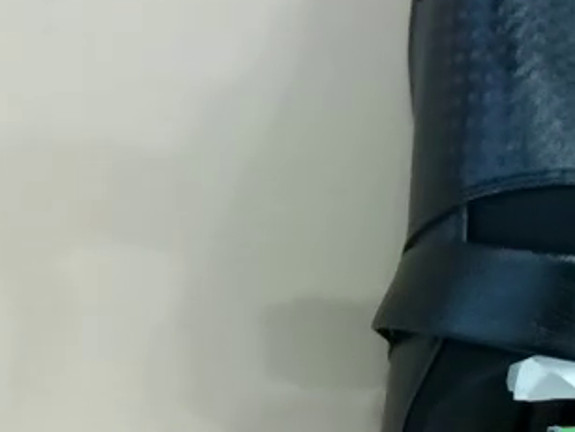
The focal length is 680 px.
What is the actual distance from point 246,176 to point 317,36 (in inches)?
2.07

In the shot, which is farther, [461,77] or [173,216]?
[173,216]

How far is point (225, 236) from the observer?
0.236m

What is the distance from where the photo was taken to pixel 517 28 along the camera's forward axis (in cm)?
15.9

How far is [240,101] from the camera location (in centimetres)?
22.4

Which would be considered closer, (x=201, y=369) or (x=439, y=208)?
(x=439, y=208)

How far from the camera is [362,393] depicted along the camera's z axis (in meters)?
0.244

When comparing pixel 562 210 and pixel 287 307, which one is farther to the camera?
pixel 287 307

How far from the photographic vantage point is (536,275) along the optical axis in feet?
0.445

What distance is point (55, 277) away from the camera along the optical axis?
0.246 meters

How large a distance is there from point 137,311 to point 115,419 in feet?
0.164

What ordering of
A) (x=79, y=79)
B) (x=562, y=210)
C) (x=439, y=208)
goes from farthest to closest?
(x=79, y=79), (x=439, y=208), (x=562, y=210)

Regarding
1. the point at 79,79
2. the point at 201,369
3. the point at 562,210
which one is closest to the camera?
the point at 562,210

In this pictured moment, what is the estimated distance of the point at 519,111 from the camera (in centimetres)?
15.3

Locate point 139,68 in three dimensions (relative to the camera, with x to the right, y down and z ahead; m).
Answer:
(-0.051, -0.050, 0.225)

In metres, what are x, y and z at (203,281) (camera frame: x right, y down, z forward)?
(-0.030, 0.023, 0.240)

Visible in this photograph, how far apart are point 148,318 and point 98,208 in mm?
45

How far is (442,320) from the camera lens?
14.6 cm

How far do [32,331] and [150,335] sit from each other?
0.164ft

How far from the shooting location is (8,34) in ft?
0.744

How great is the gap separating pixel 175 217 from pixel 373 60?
0.284 feet

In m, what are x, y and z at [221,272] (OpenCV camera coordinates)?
(-0.023, 0.020, 0.239)

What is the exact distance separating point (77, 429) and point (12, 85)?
138 mm
